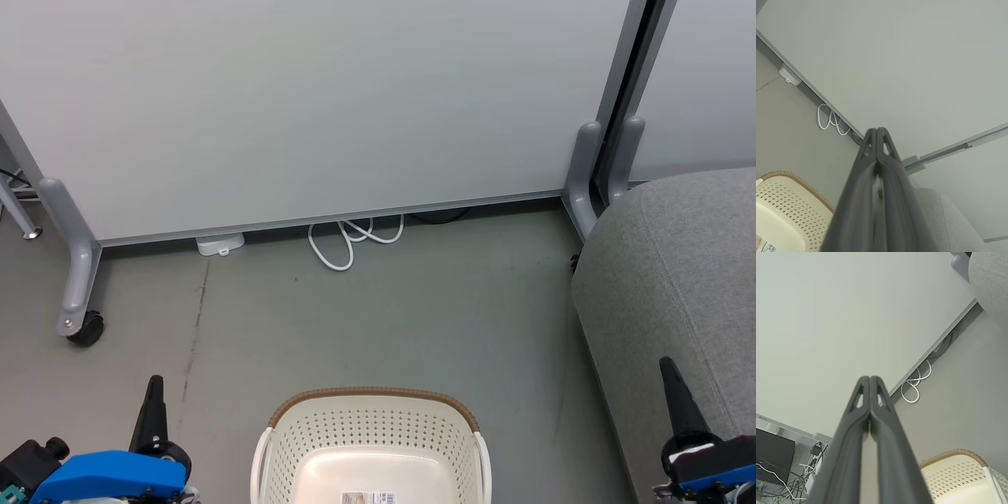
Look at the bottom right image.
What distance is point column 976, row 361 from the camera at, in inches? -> ~27.4 in.
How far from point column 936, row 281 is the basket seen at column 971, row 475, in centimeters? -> ~59.2 cm.
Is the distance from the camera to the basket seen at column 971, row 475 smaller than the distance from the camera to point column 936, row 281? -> Yes.
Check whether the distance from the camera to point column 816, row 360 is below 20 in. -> No.
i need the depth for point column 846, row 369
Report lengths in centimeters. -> ~81.4 cm.
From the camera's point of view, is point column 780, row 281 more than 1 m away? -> No.
